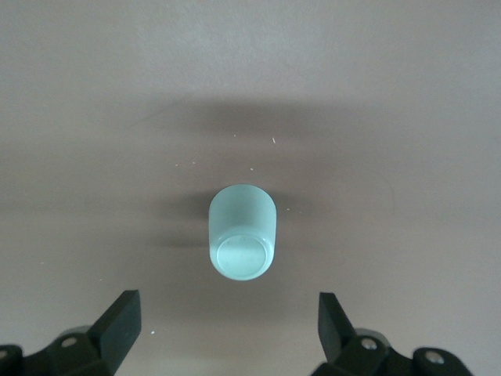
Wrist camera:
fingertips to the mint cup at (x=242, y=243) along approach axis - 4 in.
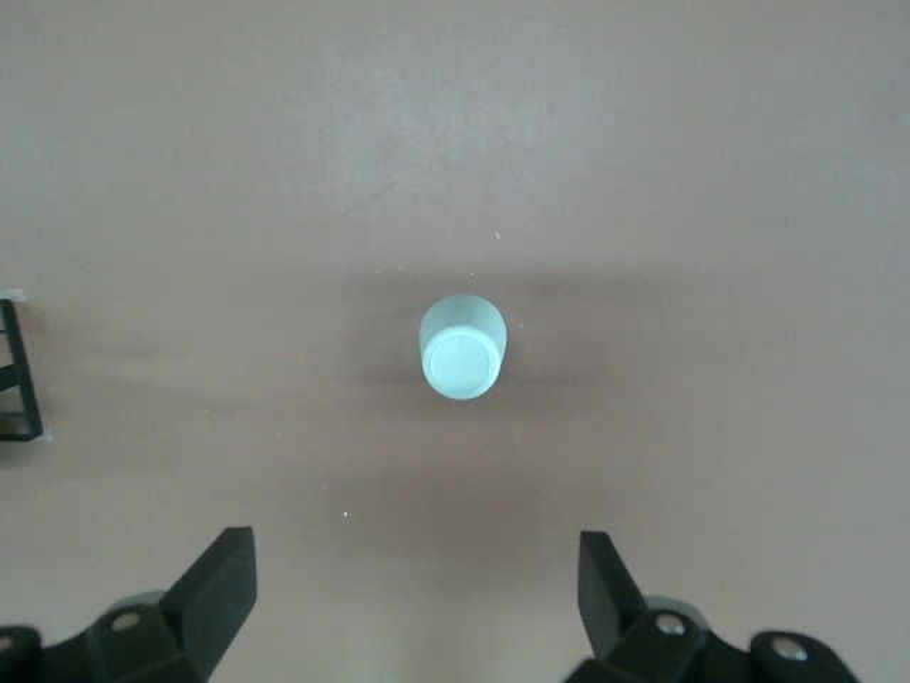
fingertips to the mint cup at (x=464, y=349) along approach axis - 9 in.
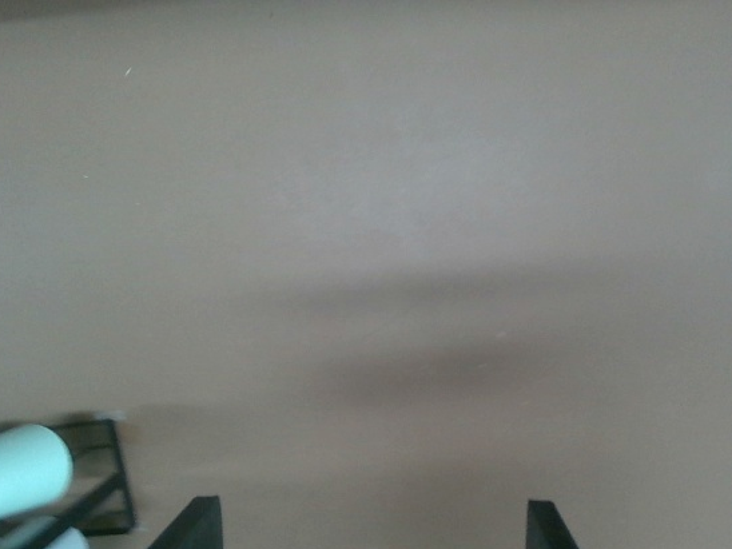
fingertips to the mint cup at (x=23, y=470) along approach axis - 11 in.
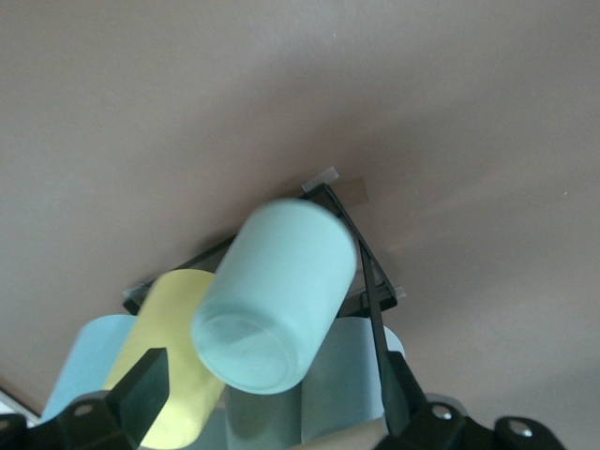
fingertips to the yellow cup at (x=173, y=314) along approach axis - 2 in.
